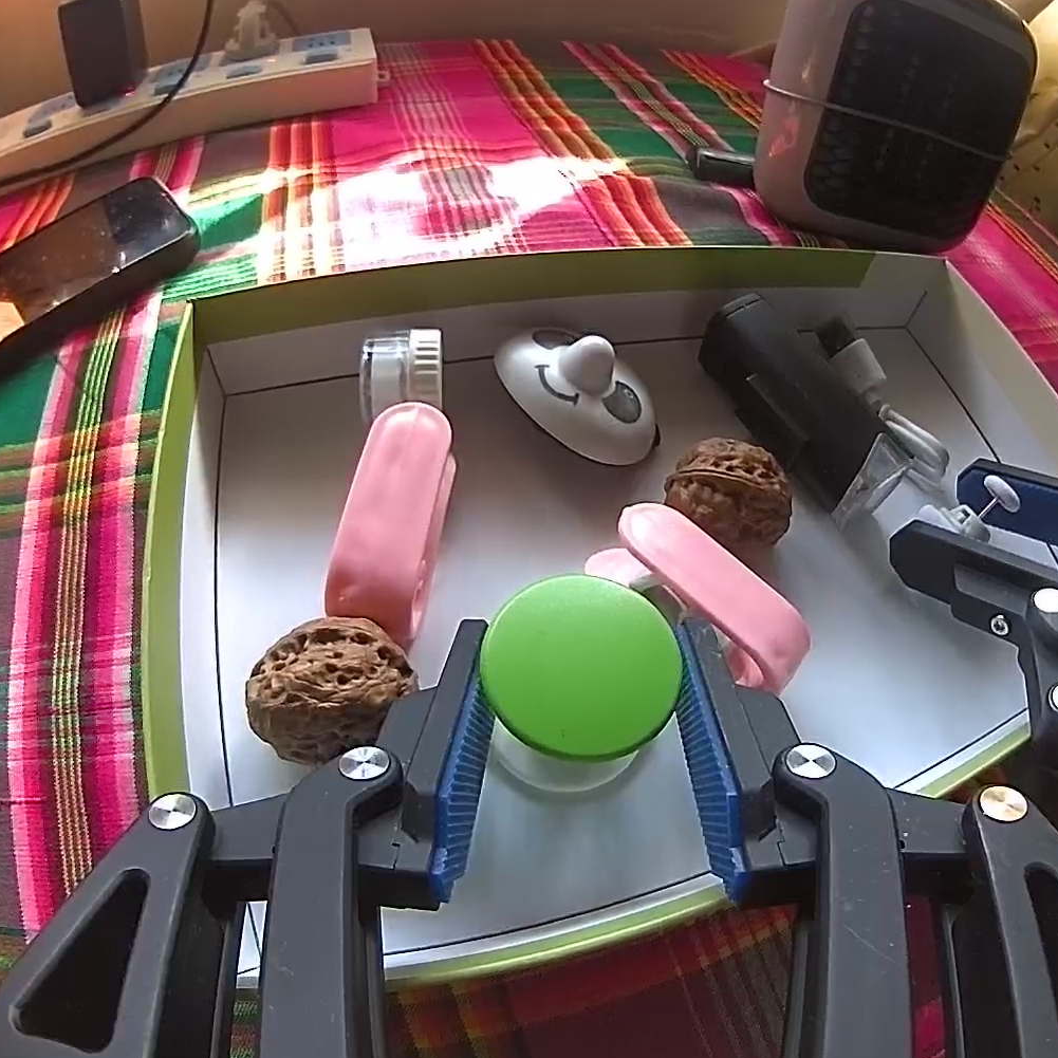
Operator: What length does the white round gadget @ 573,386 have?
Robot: ~1.7 in
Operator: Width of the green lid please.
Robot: ~1.3 in
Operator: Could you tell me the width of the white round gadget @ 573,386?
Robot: ~1.0 in
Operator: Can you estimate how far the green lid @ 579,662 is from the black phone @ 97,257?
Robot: ~8.5 in
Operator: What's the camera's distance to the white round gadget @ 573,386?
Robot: ~5.9 in
